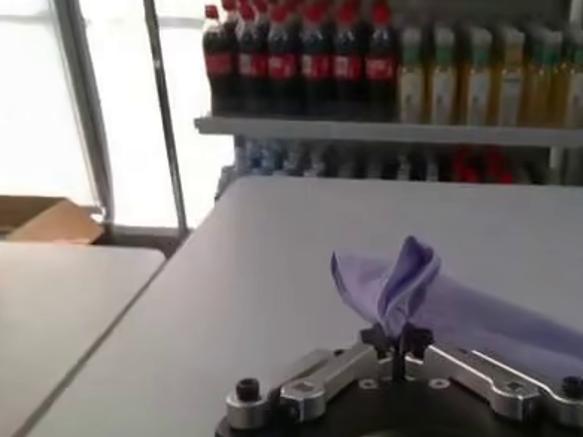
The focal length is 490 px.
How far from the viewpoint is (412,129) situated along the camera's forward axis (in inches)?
41.18

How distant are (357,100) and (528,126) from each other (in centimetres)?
38.0

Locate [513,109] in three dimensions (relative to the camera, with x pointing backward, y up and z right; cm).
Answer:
(-100.7, 23.6, 48.0)

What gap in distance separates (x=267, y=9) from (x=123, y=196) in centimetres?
115.9

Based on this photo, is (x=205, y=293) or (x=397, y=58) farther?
(x=397, y=58)

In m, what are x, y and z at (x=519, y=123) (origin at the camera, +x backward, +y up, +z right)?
(-1.026, 0.212, 0.504)

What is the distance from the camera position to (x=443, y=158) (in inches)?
49.07

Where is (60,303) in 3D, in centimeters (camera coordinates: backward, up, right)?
(-40.9, -6.6, -17.6)

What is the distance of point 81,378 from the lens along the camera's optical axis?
333 millimetres

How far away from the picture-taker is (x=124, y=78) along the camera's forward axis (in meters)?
1.842

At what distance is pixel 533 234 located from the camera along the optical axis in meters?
0.455

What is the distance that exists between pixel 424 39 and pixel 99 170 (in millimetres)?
1405

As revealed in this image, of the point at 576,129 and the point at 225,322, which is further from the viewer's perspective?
the point at 576,129

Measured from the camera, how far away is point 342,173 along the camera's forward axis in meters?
1.220

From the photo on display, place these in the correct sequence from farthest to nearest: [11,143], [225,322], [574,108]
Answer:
[11,143], [574,108], [225,322]

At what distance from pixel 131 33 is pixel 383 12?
1.042 meters

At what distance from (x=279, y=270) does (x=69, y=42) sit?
5.504 feet

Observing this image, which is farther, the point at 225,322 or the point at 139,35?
the point at 139,35

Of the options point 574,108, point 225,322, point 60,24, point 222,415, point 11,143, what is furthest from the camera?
point 11,143

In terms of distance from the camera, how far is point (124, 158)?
77.90 inches

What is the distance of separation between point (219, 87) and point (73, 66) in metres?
0.941

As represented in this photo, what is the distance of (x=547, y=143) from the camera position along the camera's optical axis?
39.36 inches

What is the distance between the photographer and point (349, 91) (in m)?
1.074
